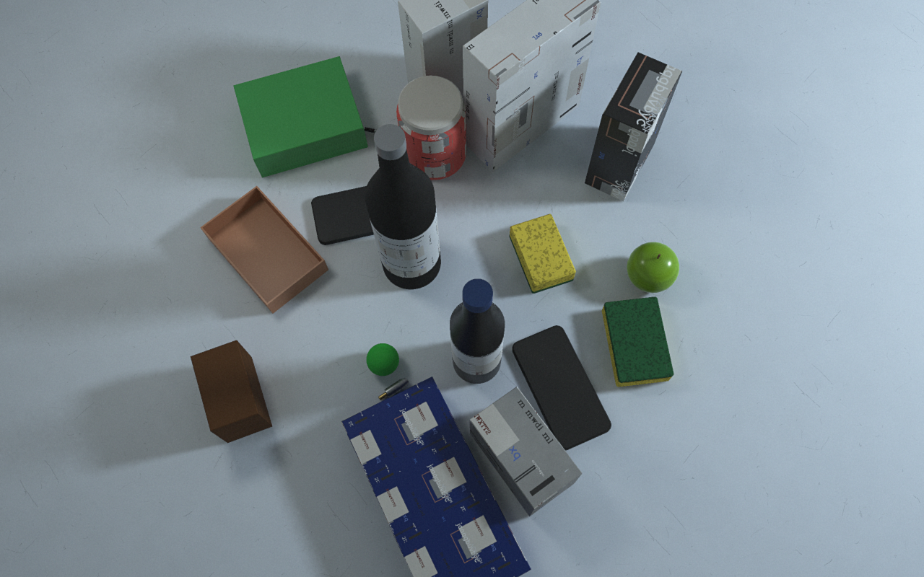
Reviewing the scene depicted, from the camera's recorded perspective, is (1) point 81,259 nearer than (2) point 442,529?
No

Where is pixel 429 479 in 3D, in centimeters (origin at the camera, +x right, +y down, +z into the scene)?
(-3.7, 21.3, 91.2)

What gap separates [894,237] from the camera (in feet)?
3.495

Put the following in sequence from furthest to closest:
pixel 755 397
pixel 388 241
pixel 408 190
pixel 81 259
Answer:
pixel 81 259 > pixel 755 397 > pixel 388 241 > pixel 408 190

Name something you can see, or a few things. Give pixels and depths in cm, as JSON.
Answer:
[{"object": "bottle", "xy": [476, 334], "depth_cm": 85.2}]

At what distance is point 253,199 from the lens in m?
1.083

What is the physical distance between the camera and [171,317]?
103.8 cm

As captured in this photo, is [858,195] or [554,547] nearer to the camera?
[554,547]

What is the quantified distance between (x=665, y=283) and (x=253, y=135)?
1.854 ft

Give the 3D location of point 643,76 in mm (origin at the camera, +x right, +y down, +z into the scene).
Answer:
(214, -250, 964)

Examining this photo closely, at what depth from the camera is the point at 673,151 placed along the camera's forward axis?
43.97 inches

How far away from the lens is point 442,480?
911 millimetres

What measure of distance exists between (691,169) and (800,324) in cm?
24.9

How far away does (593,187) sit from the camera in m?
1.097

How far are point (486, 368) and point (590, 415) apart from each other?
0.140 metres

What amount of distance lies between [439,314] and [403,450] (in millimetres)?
191

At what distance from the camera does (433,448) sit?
924mm

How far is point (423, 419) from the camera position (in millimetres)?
937
